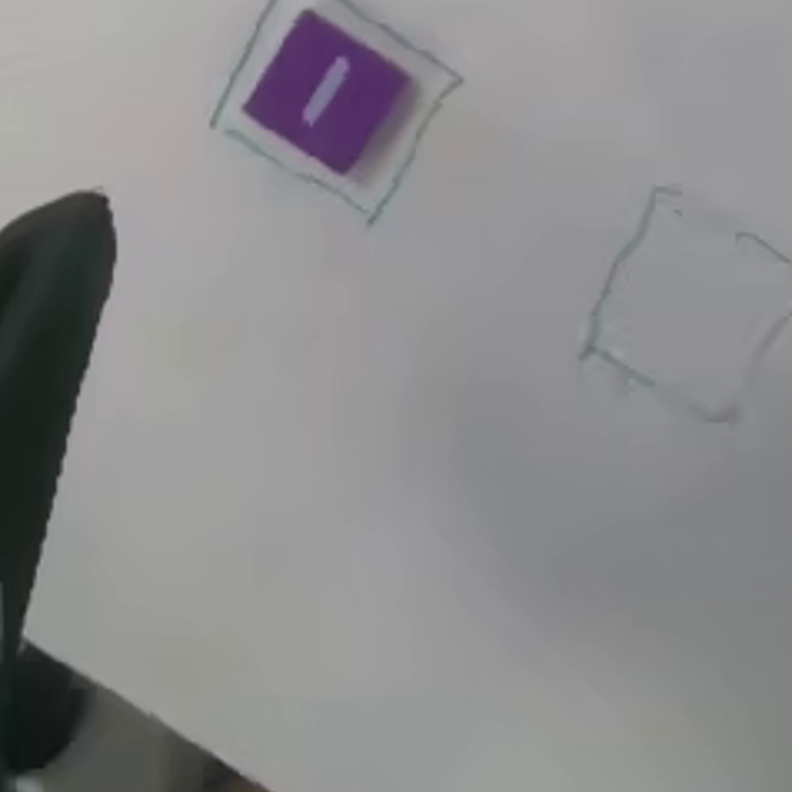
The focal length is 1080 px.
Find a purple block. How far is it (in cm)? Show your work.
Position in the image: (324, 98)
Opposite edges: (274, 60), (377, 126)
Size in pixels = √((377 − 274)² + (126 − 60)²) = 122 px
Real size ≈ 2.9 cm
Depth = focal length × real size ÷ size in pixels = 1080 × 2.9 ÷ 122 = 25.7 cm
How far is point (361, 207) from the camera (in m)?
0.282
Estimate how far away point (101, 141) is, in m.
0.279
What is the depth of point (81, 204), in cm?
12.2
